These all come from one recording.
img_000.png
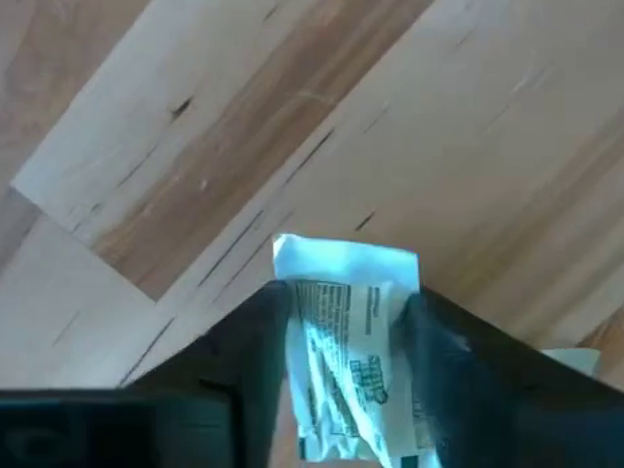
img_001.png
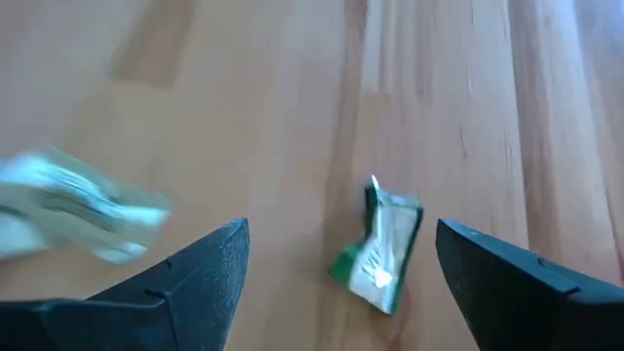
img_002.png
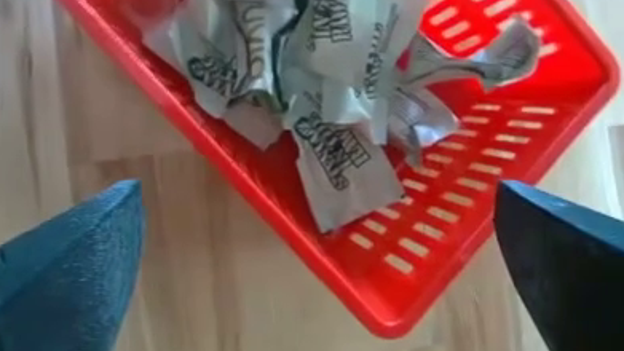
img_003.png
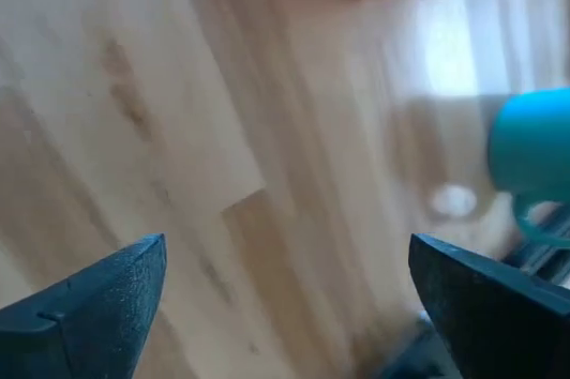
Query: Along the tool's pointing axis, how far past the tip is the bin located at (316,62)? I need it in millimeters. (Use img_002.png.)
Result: Around 71 mm to go.
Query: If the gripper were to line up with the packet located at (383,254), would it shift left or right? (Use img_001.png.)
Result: Right, no doubt.
